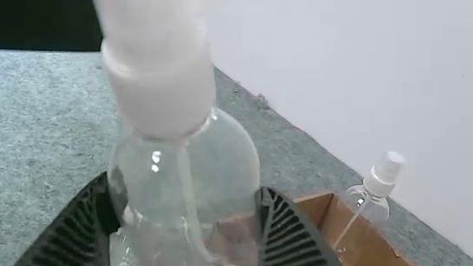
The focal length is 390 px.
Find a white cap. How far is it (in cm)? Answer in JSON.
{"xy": [379, 182], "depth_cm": 32.9}
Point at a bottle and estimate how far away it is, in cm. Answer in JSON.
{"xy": [365, 200], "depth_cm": 34.7}
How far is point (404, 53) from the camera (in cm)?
49.3
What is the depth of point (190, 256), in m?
0.119
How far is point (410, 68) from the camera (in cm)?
49.1
